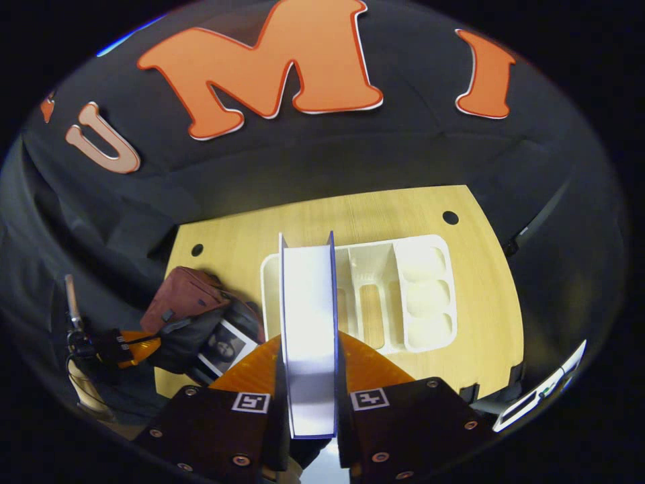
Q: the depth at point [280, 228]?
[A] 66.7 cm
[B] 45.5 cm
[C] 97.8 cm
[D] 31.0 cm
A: [A] 66.7 cm
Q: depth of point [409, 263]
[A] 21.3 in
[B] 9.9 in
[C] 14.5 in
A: [C] 14.5 in
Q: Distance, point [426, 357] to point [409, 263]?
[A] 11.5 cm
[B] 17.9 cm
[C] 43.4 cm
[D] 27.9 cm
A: [D] 27.9 cm
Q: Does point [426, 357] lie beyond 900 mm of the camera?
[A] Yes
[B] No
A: [B] No
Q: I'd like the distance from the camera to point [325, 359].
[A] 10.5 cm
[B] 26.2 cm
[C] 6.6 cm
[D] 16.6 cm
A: [A] 10.5 cm
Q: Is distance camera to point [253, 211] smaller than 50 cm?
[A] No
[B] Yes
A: [A] No
